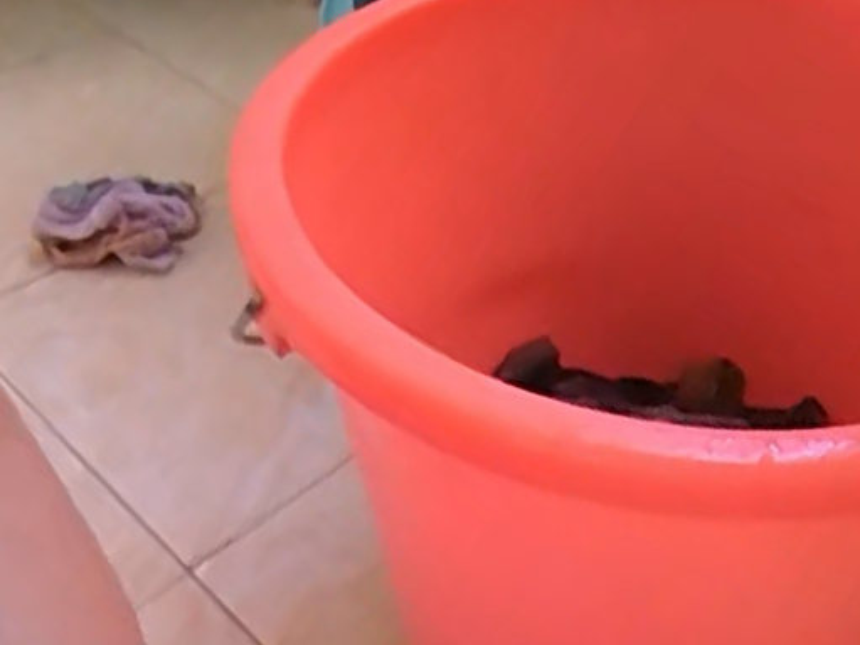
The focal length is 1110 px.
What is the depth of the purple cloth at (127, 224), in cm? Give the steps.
Opposite edges: (34, 218), (200, 227)
Actual span ≈ 12.1 cm
Span in the image = √((200 − 34)² + (227 − 218)²) = 166 px
Distance = focal length × actual span / span in the image = 1110 × 12.1 / 166 = 80.9 cm
